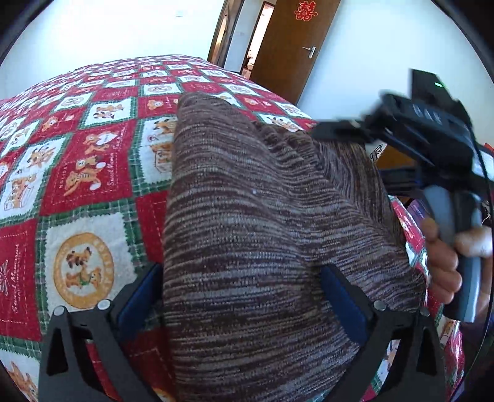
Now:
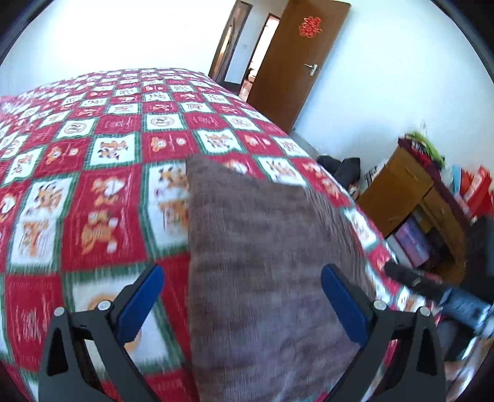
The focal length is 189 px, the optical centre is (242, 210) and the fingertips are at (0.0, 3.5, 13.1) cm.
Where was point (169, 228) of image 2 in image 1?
[161, 165]
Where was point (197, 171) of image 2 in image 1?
[184, 105]
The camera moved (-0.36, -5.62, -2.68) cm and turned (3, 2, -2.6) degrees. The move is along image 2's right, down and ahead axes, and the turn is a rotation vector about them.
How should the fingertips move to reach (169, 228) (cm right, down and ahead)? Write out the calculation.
Same point in image 1: (161, 165)
Lens distortion: too large to triangulate
Depth: about 18.7 cm
Right of the camera: about -7.5 cm
Down from the camera: about 1.9 cm
From the fingertips = (right, down, depth) - fingertips = (-7.5, 1.9, 18.7) - (0.0, 3.5, 13.1) = (-7.5, -1.6, 5.6) cm
Between the fingers? no
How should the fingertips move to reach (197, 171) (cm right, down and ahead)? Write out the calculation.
Same point in image 1: (184, 105)
Lens distortion: too large to triangulate
Depth: about 19.7 cm
Right of the camera: about -4.8 cm
Down from the camera: about -4.3 cm
From the fingertips = (right, down, depth) - fingertips = (-4.8, -4.3, 19.7) - (0.0, 3.5, 13.1) = (-4.8, -7.8, 6.6) cm
Between the fingers? no
